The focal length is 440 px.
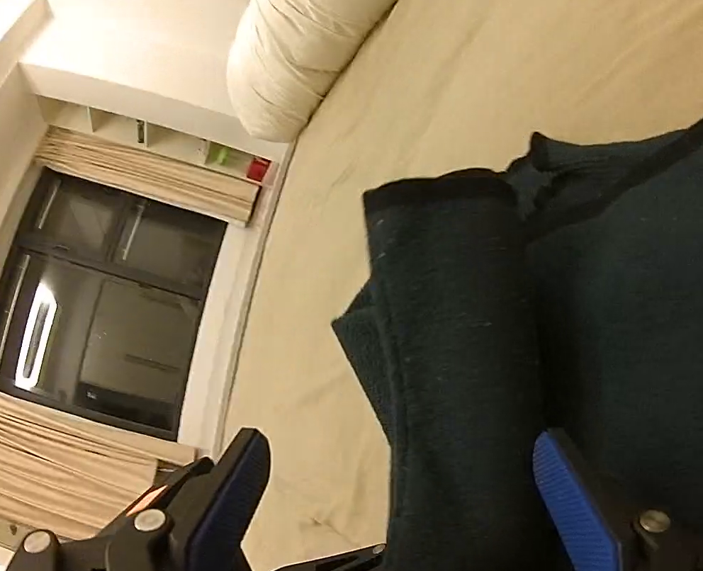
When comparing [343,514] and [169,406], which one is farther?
[169,406]

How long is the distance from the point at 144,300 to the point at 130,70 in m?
1.445

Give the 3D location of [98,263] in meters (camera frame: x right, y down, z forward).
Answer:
(-1.679, -0.167, 2.539)

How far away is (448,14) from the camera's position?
51.0 centimetres

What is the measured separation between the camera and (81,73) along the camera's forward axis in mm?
1790

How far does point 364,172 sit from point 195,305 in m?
2.405

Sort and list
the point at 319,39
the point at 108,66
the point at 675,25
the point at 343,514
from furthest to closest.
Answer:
the point at 108,66 > the point at 319,39 > the point at 343,514 > the point at 675,25

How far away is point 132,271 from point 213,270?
0.565m

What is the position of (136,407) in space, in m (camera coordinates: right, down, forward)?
(-1.442, 0.772, 2.554)

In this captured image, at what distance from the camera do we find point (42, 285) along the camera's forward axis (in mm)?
2370

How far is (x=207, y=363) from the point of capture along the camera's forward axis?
2685mm

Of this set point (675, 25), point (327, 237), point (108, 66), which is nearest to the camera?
point (675, 25)

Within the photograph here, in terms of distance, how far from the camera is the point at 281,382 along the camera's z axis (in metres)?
0.705

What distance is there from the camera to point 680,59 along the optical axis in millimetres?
146

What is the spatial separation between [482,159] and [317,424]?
348 mm

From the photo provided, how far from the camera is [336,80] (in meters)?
1.203

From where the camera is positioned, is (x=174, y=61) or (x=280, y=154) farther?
(x=280, y=154)

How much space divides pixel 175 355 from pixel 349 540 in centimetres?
264.7

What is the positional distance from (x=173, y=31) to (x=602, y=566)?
8.407 feet

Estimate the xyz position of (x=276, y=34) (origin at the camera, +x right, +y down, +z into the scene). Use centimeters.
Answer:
(-21.8, -67.4, 102.2)

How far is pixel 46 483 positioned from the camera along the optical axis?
187.0 centimetres

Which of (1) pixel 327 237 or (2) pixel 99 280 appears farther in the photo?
(2) pixel 99 280

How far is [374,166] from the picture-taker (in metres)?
0.588
